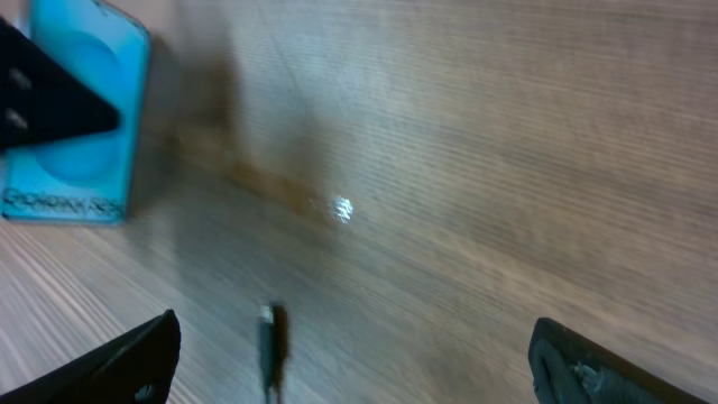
**Question:** How far away from the viewer does the spot at (x=269, y=336) sit? [cm]
**Answer:** 18.7 centimeters

**Question:** depth from camera for the spot at (x=73, y=146)
[cm]
**Answer:** 21.8 centimeters

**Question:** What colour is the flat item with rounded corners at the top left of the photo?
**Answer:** Bright blue

**Question:** Estimate how far from the lens the desk at (x=482, y=146) is. [cm]
**Answer:** 15.4 centimeters

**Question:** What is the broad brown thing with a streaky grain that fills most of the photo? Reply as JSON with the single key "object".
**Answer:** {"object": "wooden tabletop"}

**Question:** Depth of the surface at (x=646, y=292) from the viewer? [cm]
**Answer:** 12.5 centimeters

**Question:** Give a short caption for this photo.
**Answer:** Blurry gripper view over a wooden surface

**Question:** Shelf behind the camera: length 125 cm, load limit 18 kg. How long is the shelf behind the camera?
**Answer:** The shelf behind the camera is 125 cm long.

